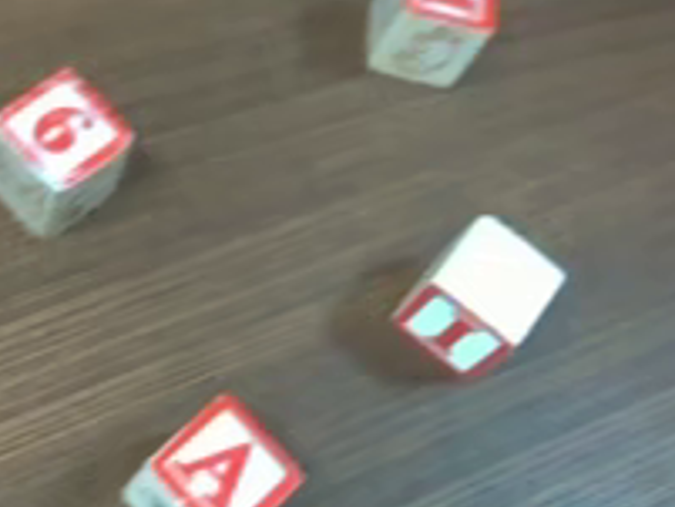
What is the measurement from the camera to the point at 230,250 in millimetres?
332

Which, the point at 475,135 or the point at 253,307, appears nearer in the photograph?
the point at 253,307

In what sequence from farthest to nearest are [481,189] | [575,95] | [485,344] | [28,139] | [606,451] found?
1. [575,95]
2. [481,189]
3. [606,451]
4. [485,344]
5. [28,139]

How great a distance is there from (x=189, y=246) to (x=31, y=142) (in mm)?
61

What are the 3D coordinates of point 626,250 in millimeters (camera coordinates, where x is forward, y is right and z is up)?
(385, 91, 0)

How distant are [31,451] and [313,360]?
0.088m

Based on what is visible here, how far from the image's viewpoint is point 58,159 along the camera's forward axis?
11.44 inches

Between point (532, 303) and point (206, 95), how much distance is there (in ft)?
0.394

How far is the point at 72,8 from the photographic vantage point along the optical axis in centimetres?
35.3

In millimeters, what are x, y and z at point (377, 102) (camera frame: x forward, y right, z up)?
(379, 11, 50)

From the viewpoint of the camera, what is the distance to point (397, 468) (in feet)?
1.046

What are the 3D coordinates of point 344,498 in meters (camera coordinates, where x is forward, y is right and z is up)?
(0.308, 0.001, -0.069)

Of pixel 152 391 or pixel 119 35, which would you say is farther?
pixel 119 35

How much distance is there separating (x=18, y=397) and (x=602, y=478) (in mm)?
174

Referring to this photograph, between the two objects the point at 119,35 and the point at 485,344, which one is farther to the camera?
the point at 119,35

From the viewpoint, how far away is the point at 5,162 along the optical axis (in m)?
0.298

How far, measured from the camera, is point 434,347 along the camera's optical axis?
335mm

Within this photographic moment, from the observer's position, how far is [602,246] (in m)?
0.383

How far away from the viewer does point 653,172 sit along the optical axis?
406mm

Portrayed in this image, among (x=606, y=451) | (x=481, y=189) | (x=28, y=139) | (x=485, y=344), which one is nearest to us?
(x=28, y=139)

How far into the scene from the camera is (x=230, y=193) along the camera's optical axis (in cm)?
34.2

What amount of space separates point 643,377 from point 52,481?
0.189m

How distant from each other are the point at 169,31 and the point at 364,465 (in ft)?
0.507
